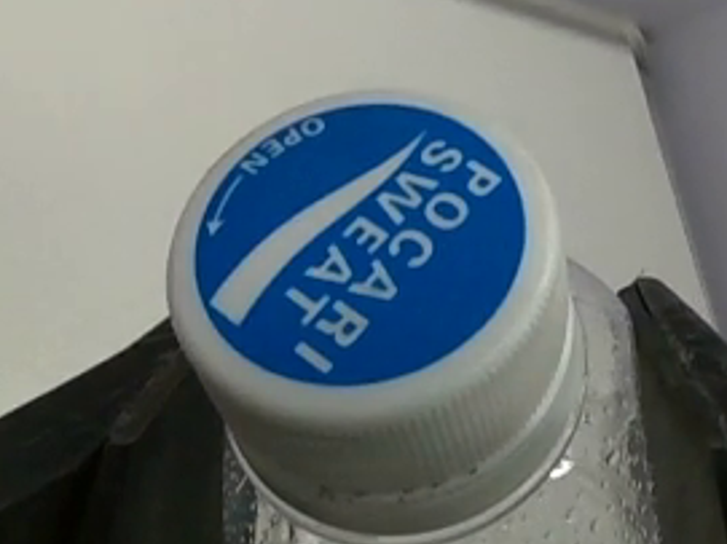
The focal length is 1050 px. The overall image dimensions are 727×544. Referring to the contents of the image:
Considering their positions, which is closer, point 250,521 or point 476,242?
point 476,242

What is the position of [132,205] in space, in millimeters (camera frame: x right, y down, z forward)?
(-115, -35, 548)

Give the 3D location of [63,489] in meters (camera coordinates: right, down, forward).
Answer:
(-0.022, 0.016, 0.083)

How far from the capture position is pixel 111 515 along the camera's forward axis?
0.092 metres

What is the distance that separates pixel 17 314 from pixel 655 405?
41.3cm

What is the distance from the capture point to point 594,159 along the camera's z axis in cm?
84.8

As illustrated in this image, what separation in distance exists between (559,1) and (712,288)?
11.77 inches

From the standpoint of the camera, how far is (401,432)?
0.088 m

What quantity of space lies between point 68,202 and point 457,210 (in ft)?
1.494

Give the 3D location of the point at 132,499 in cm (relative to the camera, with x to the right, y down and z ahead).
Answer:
(-2.0, 2.0, 9.7)

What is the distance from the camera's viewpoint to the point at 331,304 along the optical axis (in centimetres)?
9.2

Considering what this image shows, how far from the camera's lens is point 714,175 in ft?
3.094

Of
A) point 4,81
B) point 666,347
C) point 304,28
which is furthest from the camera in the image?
point 304,28

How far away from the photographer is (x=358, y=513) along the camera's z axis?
0.101 meters

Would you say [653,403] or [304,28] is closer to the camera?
[653,403]

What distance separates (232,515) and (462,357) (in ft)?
0.173

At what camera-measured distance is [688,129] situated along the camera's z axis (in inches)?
37.98

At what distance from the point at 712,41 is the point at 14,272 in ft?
2.279

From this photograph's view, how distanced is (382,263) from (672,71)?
3.132 ft

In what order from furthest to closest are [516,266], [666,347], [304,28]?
[304,28] > [666,347] > [516,266]

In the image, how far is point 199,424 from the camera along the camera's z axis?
4.55 inches

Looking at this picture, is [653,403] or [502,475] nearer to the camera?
[502,475]

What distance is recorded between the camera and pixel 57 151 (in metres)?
0.531
